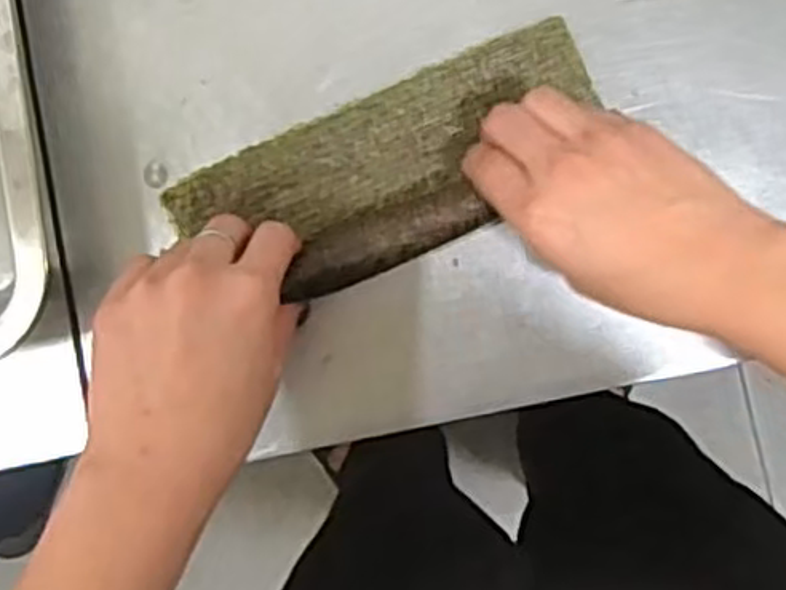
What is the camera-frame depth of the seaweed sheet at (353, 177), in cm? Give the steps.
Edges: (178, 236), (581, 55)
Physical size across the line of sight ≈ 20.0 cm
Size in pixels = √((581 − 178)² + (236 − 55)²) = 442 px
Focal length ≈ 1000 px
Distance from the camera = focal length × physical size / size in pixels = 1000 × 20.0 / 442 = 45.2 cm
